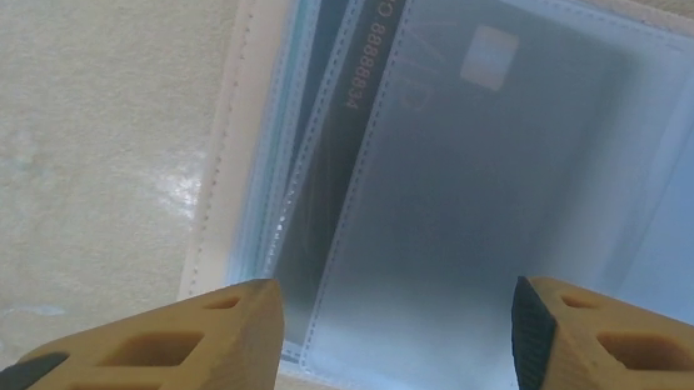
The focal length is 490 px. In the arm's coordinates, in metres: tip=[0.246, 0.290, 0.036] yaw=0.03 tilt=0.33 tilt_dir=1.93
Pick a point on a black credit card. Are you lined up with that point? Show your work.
Black credit card: pixel (323, 185)
Going straight down, the gripper lands at: (408, 266)
Gap right in the image ~ -0.018 m
Gap up in the image ~ 0.018 m
Image right, in the arm's axes = (cos(yaw), sin(yaw)) = (cos(0.03), sin(0.03)) = (1.000, 0.030)
Image up, in the arm's axes = (-sin(yaw), cos(yaw)) = (-0.030, 1.000)
Move = gap right * image right + gap up * image up = -0.018 * (1.000, 0.030) + 0.018 * (-0.030, 1.000) = (-0.019, 0.017) m
Target = tip + move = (0.246, 0.290) + (-0.019, 0.017) = (0.227, 0.307) m
Length of the move = sqrt((-0.019)**2 + 0.017**2) = 0.025 m
Lined up (within 0.02 m)? 0.025 >= 0.02, so no
